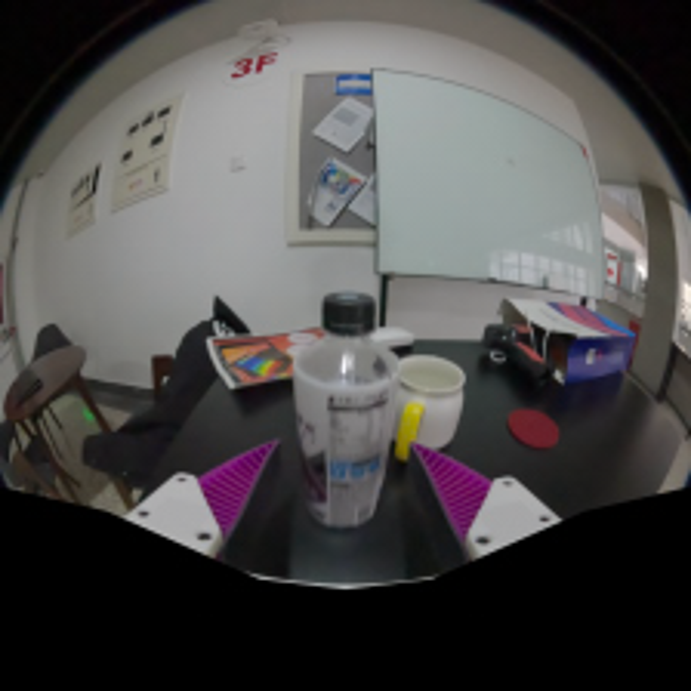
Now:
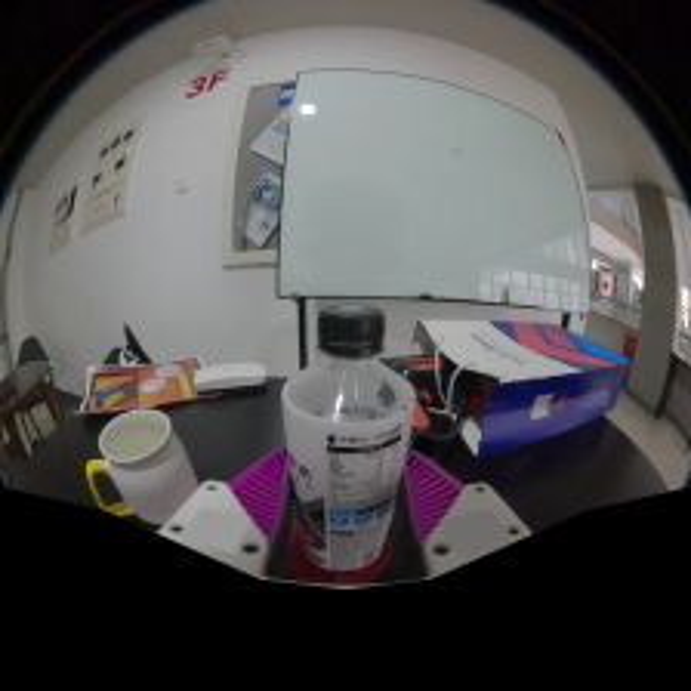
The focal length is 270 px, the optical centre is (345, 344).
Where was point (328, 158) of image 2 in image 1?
[414, 156]
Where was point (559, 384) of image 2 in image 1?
[599, 343]
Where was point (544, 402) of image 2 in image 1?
[591, 354]
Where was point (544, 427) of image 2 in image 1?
[591, 370]
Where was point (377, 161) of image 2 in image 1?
[453, 164]
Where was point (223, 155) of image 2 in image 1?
[283, 137]
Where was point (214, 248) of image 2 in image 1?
[277, 226]
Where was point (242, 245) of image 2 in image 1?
[308, 223]
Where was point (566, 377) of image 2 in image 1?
[602, 339]
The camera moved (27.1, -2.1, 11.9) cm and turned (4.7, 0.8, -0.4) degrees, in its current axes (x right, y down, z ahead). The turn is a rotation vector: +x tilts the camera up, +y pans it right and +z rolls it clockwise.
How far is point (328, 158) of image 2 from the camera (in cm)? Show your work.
Match in image 1: (414, 156)
Lens distortion: too large to triangulate
Depth by eye ≈ 64.9 cm
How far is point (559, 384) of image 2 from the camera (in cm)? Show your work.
Match in image 1: (599, 343)
Lens distortion: too large to triangulate
Depth by eye ≈ 28.0 cm
